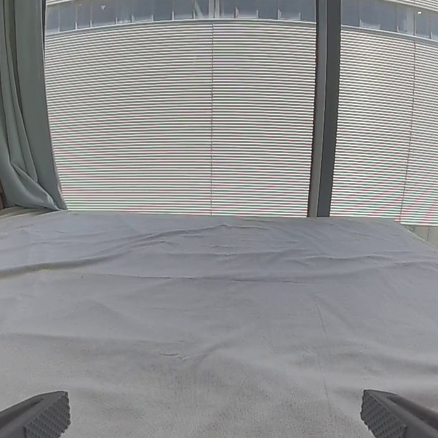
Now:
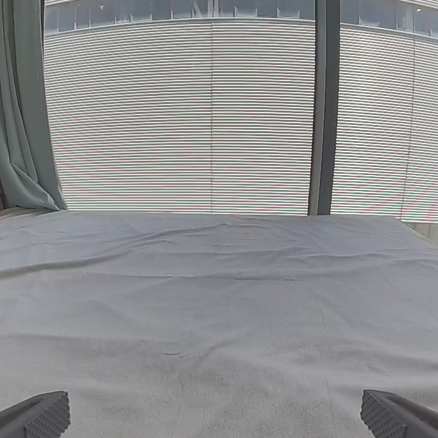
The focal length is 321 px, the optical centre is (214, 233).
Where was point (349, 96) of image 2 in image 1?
[348, 100]
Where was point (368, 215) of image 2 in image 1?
[367, 217]
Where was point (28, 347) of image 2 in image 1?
[26, 347]
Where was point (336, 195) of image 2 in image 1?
[335, 196]
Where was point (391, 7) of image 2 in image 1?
[392, 10]
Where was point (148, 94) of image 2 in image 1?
[148, 94]
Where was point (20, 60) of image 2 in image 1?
[21, 60]
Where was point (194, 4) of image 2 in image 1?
[195, 5]
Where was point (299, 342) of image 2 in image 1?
[297, 344]
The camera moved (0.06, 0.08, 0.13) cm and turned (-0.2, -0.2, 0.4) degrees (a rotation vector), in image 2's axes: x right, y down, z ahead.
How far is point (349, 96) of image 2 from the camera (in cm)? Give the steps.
In image 1: (348, 100)
Lens distortion: too large to triangulate
Depth: about 132.9 cm
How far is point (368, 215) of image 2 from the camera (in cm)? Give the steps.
In image 1: (367, 217)
Lens distortion: too large to triangulate
Depth: about 144.2 cm
